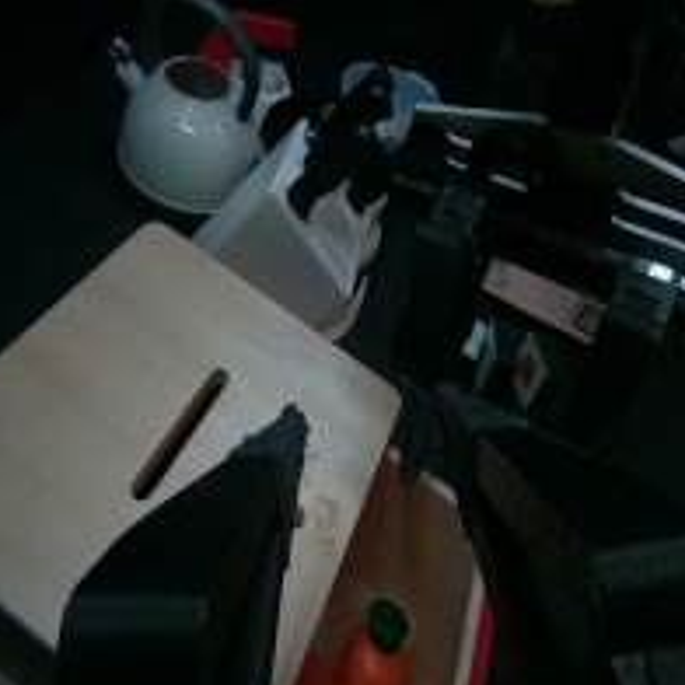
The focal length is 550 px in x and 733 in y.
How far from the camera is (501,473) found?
10.6 cm

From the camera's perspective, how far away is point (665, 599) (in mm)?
72

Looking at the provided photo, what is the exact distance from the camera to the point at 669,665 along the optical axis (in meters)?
0.072

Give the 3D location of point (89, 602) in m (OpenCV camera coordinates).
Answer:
(-0.034, 0.026, 0.073)

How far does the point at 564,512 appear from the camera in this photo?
8.6 cm

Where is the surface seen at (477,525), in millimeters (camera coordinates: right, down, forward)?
(31, 31, 124)

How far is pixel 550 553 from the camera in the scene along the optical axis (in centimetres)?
8.9

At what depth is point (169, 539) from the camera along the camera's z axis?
85mm

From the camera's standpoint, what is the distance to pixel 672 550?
0.246ft

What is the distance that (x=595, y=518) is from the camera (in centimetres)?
8.3

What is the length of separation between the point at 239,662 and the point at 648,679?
0.071 m

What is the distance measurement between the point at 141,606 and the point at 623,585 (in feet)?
0.212

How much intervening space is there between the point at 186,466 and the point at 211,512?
13.6 cm

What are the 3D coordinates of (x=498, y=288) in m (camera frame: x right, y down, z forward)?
(0.169, -0.044, 0.589)

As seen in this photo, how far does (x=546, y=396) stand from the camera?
0.484m

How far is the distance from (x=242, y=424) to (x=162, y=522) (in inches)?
5.90

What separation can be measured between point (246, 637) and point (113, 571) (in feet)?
0.125

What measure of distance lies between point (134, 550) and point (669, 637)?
7.6cm
